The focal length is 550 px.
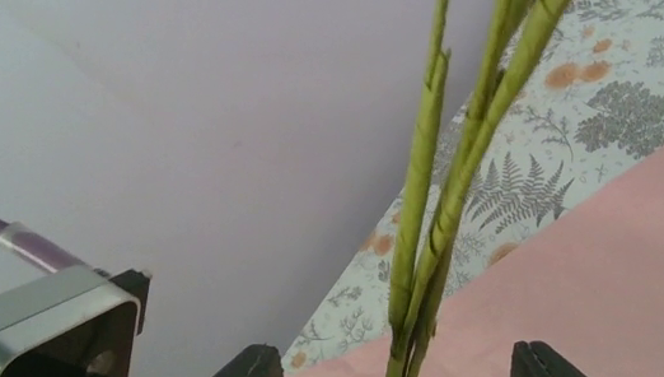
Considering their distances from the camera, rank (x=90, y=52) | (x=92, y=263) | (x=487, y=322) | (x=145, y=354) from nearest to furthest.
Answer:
(x=487, y=322), (x=90, y=52), (x=92, y=263), (x=145, y=354)

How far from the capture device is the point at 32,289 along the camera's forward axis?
15.9 centimetres

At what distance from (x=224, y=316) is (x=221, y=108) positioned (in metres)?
0.239

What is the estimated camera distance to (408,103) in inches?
27.67

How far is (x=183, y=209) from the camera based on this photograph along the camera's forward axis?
602 mm

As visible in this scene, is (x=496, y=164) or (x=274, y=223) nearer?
(x=496, y=164)

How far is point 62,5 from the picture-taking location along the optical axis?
1.669 feet

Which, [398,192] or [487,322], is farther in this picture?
[398,192]

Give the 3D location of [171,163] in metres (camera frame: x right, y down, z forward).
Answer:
(-0.164, -0.026, 0.584)

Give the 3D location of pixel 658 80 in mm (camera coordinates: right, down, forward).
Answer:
(323, -107, 505)

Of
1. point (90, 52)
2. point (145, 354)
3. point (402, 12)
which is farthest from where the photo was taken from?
point (402, 12)

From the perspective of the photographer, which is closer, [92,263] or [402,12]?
[92,263]

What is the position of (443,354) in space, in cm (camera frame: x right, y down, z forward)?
(10.4, 15.4, 50.2)

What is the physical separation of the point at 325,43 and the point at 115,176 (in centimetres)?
26.6

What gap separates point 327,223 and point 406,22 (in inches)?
10.61

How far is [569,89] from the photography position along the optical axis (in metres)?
0.583

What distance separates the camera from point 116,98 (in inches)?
21.53

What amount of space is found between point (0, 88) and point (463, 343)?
467 mm

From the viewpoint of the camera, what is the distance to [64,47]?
1.697 ft

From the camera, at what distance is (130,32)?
0.538 meters

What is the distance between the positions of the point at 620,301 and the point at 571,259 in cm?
6.1

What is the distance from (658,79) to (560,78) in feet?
0.380

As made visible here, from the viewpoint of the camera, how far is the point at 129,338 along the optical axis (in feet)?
0.569
